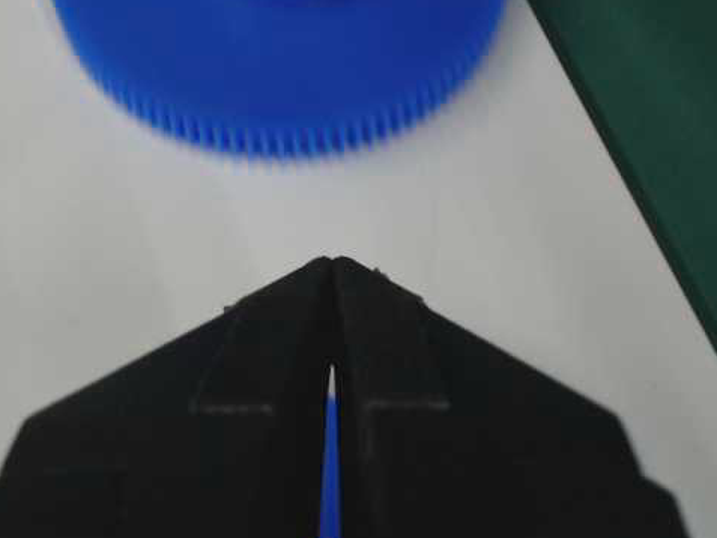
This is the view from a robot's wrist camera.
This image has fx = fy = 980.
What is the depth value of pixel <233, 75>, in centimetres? roughly 30.7 centimetres
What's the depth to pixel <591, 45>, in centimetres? roughly 35.7 centimetres
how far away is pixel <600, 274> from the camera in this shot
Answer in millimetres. roughly 300 millimetres
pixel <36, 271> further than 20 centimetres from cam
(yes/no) yes
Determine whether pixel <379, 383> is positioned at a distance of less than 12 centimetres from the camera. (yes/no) yes
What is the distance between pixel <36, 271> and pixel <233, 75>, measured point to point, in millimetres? roughly 86 millimetres
